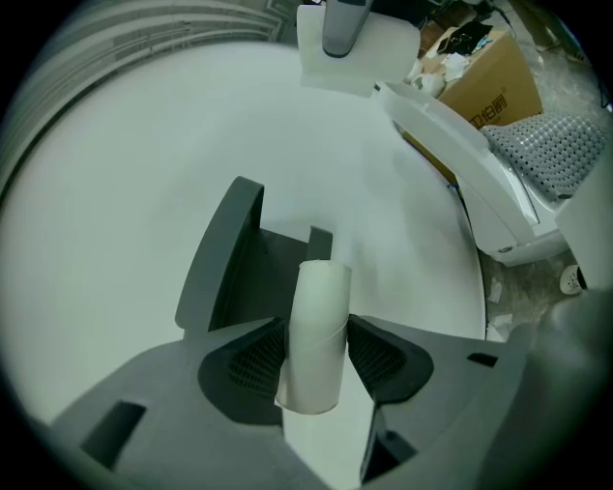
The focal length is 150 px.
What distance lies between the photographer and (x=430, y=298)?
0.262 metres

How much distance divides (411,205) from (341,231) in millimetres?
236

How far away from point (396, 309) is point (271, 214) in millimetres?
262

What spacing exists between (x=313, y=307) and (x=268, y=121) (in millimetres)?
350

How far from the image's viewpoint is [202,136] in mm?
186

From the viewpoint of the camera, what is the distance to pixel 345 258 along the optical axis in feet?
0.706

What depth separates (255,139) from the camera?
0.222m

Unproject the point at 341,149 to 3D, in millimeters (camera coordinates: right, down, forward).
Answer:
(80, -221, 295)

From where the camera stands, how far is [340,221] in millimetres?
232

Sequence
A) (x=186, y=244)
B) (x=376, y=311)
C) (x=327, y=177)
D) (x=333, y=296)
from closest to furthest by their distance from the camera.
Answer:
(x=333, y=296)
(x=186, y=244)
(x=376, y=311)
(x=327, y=177)

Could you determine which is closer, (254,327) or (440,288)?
(254,327)

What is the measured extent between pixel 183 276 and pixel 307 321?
147mm

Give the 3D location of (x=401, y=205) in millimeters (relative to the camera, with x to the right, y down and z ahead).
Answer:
(224, -94, 301)

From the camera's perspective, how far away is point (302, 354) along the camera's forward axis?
3.13 inches

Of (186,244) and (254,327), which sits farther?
(186,244)

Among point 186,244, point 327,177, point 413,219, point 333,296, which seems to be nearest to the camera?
point 333,296

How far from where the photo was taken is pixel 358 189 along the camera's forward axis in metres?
0.269

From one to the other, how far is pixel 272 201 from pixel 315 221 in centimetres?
7.0

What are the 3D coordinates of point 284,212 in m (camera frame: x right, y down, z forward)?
(-0.031, -0.047, 0.203)

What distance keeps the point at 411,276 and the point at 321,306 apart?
0.268 meters

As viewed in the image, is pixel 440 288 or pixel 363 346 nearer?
pixel 363 346

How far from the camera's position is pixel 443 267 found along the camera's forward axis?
12.26 inches

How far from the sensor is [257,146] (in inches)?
8.61
